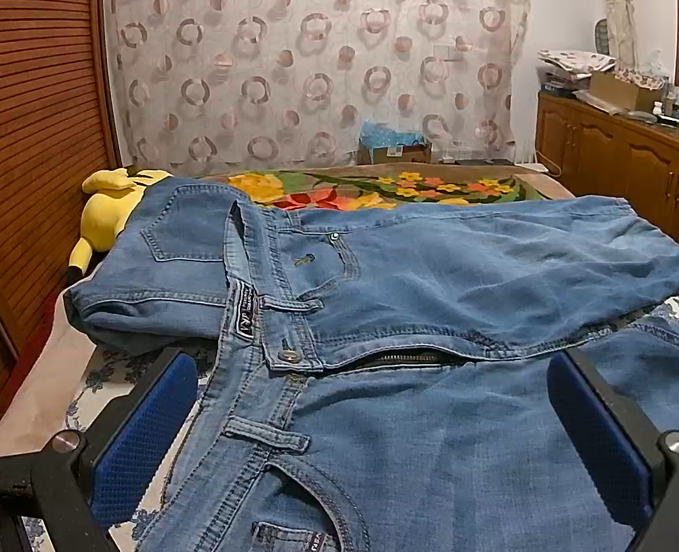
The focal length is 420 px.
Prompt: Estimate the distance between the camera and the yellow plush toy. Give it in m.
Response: 0.90 meters

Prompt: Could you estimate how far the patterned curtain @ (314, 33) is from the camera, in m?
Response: 1.79 meters

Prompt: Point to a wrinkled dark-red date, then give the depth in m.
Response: not in the image

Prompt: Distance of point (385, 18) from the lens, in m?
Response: 1.78 meters

